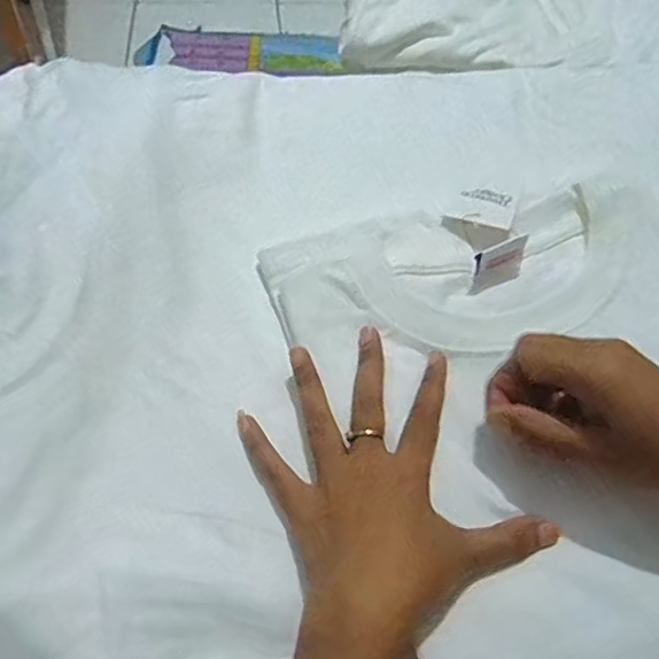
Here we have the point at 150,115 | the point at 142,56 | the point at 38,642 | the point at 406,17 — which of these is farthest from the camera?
the point at 142,56

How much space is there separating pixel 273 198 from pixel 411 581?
276 millimetres

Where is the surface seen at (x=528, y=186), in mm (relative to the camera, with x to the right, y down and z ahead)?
(139, -98, 463)

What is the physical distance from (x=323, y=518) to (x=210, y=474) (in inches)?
2.86

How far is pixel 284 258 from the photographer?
0.427 meters

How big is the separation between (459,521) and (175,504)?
150mm

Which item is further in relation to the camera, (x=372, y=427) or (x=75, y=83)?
(x=75, y=83)

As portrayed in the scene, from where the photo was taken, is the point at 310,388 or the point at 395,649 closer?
the point at 395,649

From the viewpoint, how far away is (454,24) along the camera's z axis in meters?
0.860

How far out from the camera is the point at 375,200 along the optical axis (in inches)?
18.03

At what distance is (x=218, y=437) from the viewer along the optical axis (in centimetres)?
36.8

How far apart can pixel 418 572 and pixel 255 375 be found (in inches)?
6.12

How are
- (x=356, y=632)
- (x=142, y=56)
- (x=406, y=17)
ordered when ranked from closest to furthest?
(x=356, y=632)
(x=406, y=17)
(x=142, y=56)

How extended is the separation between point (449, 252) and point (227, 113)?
19.6 centimetres

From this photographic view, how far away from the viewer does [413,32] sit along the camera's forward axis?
33.22 inches

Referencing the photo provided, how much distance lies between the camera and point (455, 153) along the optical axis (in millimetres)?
486

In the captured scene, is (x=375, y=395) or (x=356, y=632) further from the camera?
(x=375, y=395)

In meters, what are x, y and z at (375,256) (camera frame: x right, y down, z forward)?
(0.030, -0.045, 0.420)

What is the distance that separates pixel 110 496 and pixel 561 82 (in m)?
0.467

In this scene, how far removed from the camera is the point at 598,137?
0.502m

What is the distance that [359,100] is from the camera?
20.64 inches

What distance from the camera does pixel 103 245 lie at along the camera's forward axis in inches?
15.97

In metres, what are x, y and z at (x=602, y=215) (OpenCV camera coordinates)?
(0.185, -0.077, 0.448)
